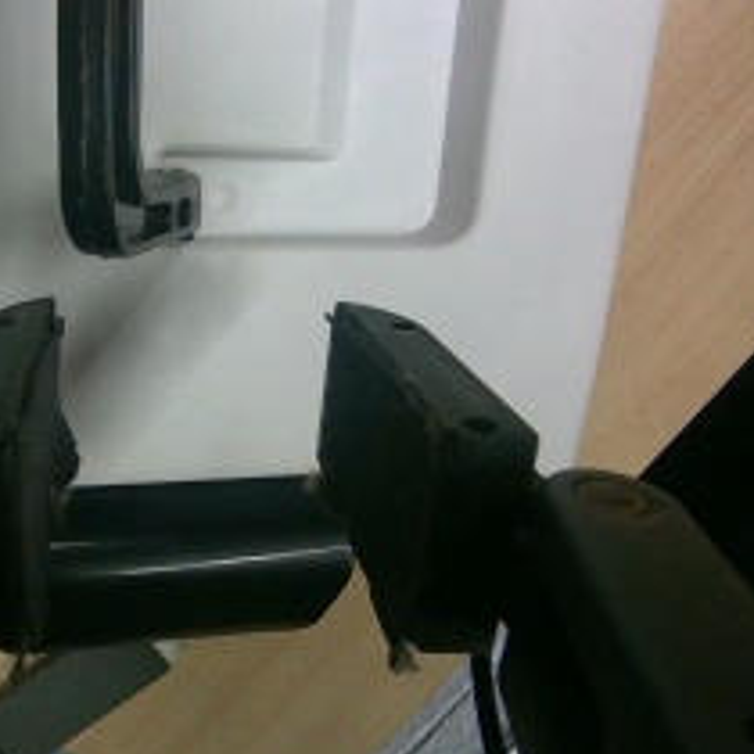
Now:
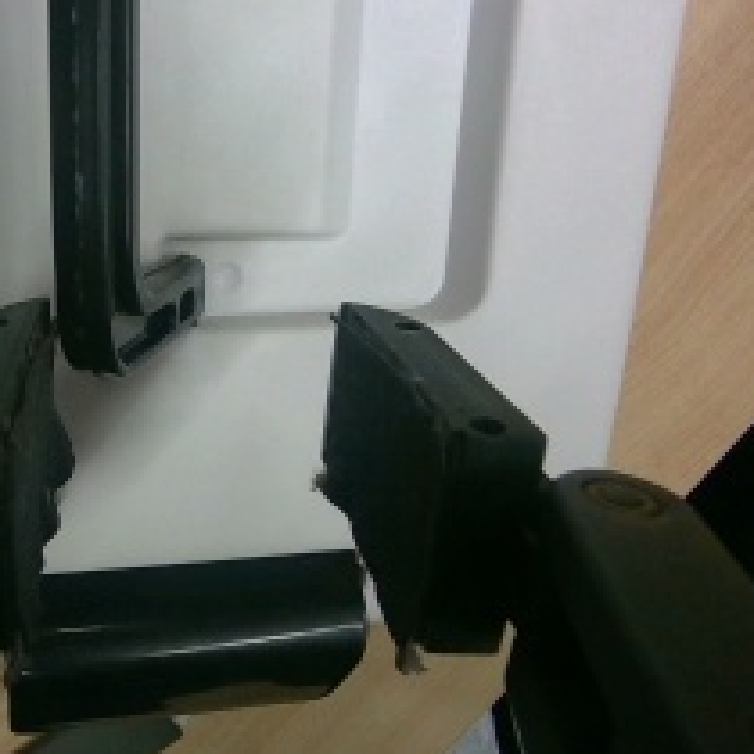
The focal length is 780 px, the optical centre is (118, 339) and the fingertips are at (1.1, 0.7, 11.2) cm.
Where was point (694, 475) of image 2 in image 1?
[676, 425]
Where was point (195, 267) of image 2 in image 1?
[192, 180]
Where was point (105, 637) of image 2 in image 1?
[109, 552]
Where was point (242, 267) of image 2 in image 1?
[238, 187]
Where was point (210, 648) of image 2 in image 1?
[209, 565]
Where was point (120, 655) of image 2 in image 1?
[123, 570]
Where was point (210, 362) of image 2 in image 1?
[207, 278]
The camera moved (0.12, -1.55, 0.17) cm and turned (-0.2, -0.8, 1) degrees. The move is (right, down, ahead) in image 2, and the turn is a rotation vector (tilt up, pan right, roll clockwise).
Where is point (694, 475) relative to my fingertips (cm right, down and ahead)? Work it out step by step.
In image 1: (676, 425)
Lens distortion: small
Without the rotation = (676, 425) rotated by (0.2, 0.8, -1) degrees = (694, 413)
Disparity in y = 413 - 475 = -62 px
Pixels from centre = 413 - 339 = 74 px
Depth = (focal length × move down - pixels from centre × move ahead) / disparity = (780 × (-1.55) - 74 × 0.17) / (-62) = (-1209 - 12.58) / (-62) = -1221.58 / (-62) = 19.7 cm
Right of the camera ≈ 14.7 cm
Down from the camera ≈ 3.5 cm
Offset = (right, down, depth) - fingertips = (14.7, 3.5, 19.7) - (1.1, 0.7, 11.2) = (13.6, 2.8, 8.5) cm
Would the fingertips close on that exact spot? no
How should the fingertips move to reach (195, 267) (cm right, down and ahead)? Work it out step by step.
In image 1: (192, 180)
Lens distortion: small
Without the rotation = (192, 180) rotated by (0.2, 0.8, -1) degrees = (200, 176)
Disparity in y = 176 - 267 = -91 px
Pixels from centre = 176 - 339 = -163 px
Depth = (focal length × move down - pixels from centre × move ahead) / disparity = (780 × (-1.55) - (-163) × 0.17) / (-91) = (-1209 - (-27.71)) / (-91) = -1181.29 / (-91) = 13.0 cm
Right of the camera = (x - centre x) × depth / focal length = (195 - 118) × 13.0 / 780 = 1.3 cm
Down from the camera = (y - centre y) × depth / focal length = (267 - 339) × 13.0 / 780 = -1.2 cm
Offset = (right, down, depth) - fingertips = (1.3, -1.2, 13.0) - (1.1, 0.7, 11.2) = (0.2, -1.9, 1.8) cm
Would the fingertips close on that exact spot? no
